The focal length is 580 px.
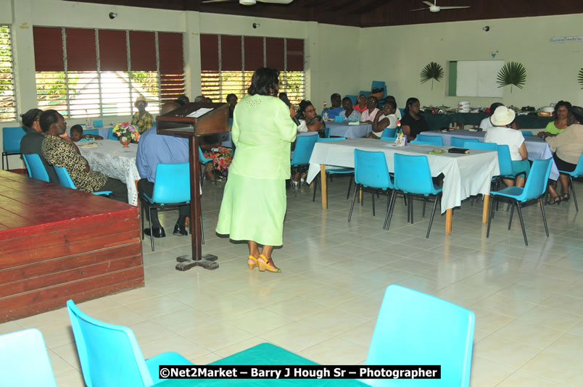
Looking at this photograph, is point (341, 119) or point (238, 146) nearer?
point (238, 146)

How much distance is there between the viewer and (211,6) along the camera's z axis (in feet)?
39.1

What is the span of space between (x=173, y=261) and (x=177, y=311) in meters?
1.18

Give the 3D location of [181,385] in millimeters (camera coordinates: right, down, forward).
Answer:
(-323, 567, 1704)

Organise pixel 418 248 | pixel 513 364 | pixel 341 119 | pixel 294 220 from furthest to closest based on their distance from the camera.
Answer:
pixel 341 119
pixel 294 220
pixel 418 248
pixel 513 364

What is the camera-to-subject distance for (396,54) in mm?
14539

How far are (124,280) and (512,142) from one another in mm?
4738

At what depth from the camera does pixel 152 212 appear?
5.93 metres

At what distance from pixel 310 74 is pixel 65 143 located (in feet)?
30.9

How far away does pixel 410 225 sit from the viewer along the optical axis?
6.39 metres

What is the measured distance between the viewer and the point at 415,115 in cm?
892

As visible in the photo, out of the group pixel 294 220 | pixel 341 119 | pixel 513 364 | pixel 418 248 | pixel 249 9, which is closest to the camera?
pixel 513 364

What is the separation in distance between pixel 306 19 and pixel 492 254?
32.5 feet

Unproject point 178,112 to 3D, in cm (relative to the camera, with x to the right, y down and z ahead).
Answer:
(-93, -67, 478)

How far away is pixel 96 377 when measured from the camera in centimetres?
191

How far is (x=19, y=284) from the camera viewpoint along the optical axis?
3.76 m

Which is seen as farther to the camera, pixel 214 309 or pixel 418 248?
pixel 418 248

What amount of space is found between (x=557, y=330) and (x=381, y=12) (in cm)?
1228

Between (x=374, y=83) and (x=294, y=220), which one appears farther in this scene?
(x=374, y=83)

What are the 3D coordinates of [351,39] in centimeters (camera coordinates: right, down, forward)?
(155, -399, 1499)

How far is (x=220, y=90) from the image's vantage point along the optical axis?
494 inches

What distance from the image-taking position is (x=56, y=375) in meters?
3.15

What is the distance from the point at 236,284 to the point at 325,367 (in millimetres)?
2876
